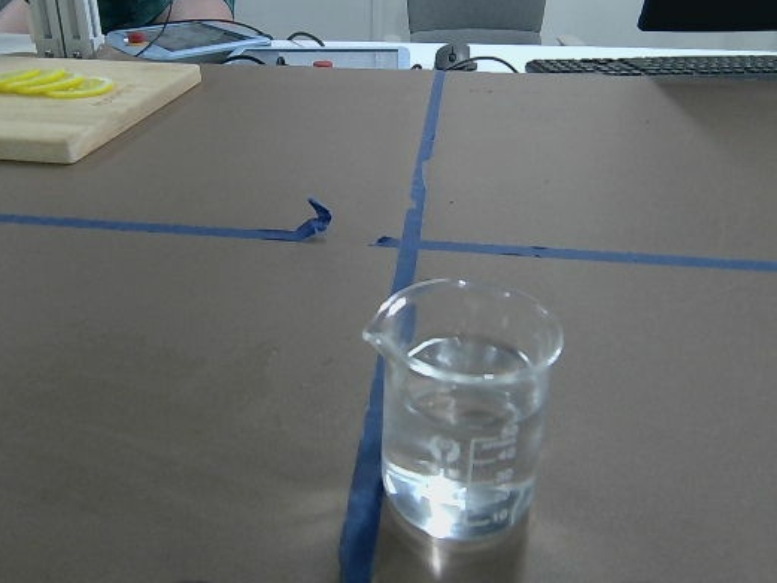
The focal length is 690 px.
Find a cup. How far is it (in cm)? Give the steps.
Location: (448, 388)
Edges: (383, 395), (541, 427)
Apparent size = √((541 − 383)² + (427 − 395)²) = 161 px
Actual size ≈ 4.6 cm
Depth = focal length × actual size / apparent size = 690 × 4.6 / 161 = 19.7 cm
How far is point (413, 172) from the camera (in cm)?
46.4
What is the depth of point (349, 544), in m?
0.198
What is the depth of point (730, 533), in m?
0.201
